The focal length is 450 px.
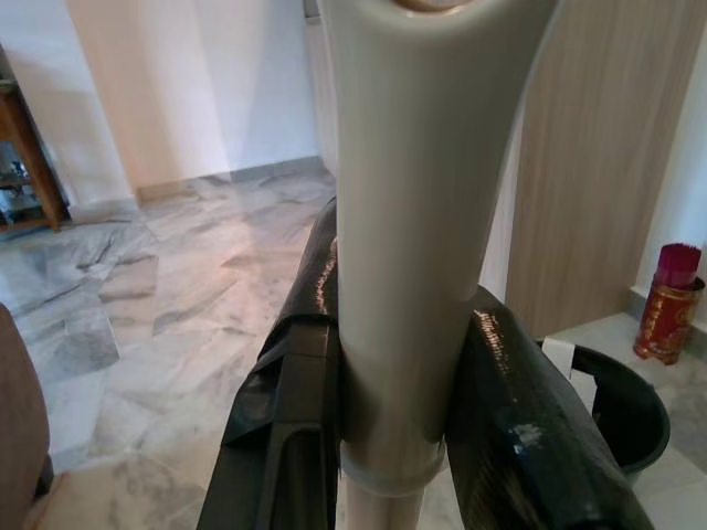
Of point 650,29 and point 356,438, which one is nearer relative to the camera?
point 356,438

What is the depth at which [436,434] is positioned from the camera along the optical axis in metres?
0.08

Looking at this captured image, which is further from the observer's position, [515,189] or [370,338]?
[515,189]

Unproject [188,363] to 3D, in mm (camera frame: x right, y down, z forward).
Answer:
(-491, 286, 1306)

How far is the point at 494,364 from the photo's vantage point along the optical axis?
66mm

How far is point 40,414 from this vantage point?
0.97 metres

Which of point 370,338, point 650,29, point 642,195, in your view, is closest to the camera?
point 370,338

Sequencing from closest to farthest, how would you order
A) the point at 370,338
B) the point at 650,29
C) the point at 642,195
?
1. the point at 370,338
2. the point at 650,29
3. the point at 642,195

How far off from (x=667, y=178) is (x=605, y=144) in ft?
0.79

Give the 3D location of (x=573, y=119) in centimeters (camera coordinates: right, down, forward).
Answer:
(47.4, -31.9, 98.6)

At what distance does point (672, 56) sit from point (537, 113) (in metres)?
0.34

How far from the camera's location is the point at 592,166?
105.9 centimetres

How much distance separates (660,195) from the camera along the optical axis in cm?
117.2

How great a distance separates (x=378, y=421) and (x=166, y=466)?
3.645 feet

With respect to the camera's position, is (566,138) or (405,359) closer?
(405,359)

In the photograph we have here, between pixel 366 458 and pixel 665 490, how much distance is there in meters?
1.08

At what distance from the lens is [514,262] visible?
1.12 meters

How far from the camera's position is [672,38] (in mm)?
969

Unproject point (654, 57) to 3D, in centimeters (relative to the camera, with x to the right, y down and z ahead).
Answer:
(64.5, -45.1, 97.8)

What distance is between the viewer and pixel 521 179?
3.326 feet

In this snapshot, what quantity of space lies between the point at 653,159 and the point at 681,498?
2.490ft

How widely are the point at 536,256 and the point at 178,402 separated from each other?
3.259 ft

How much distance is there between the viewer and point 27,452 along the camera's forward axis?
0.90m
